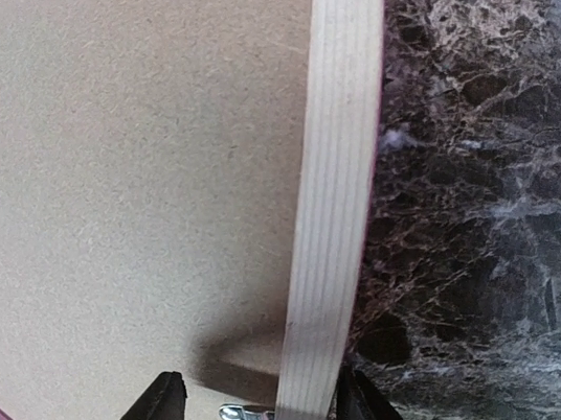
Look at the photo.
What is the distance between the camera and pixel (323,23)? That's 7.1cm.
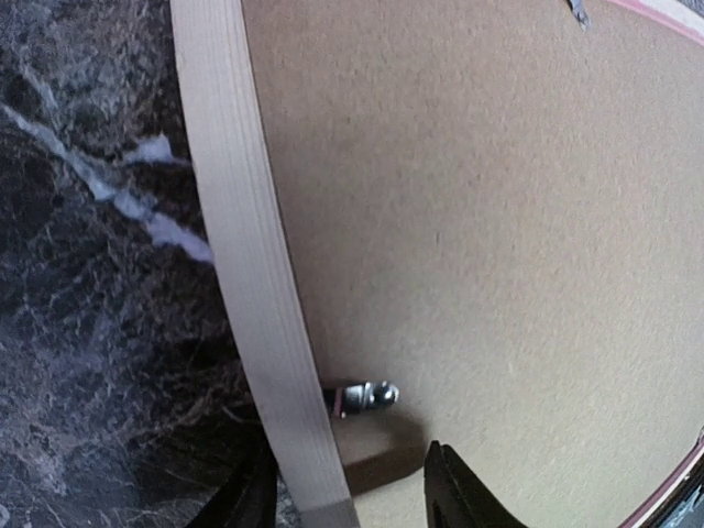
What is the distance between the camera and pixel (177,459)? That's 8.9cm.
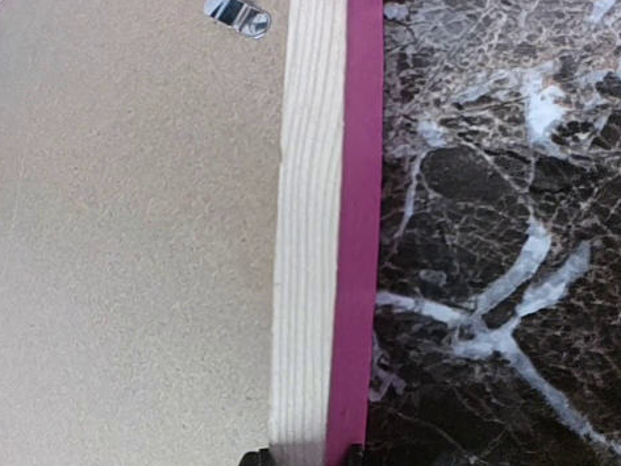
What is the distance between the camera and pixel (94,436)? That's 14.6cm.
